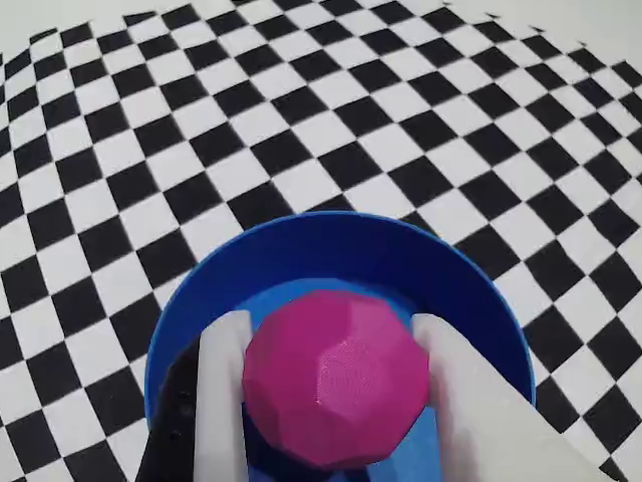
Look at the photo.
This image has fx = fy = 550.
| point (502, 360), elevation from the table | 1.1 inches |
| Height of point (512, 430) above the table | 3.5 inches |
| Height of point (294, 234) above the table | 1.3 inches |
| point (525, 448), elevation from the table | 3.6 inches |
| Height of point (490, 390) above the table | 3.2 inches |
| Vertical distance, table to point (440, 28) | 0.0 inches |
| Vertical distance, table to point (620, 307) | 0.0 inches |
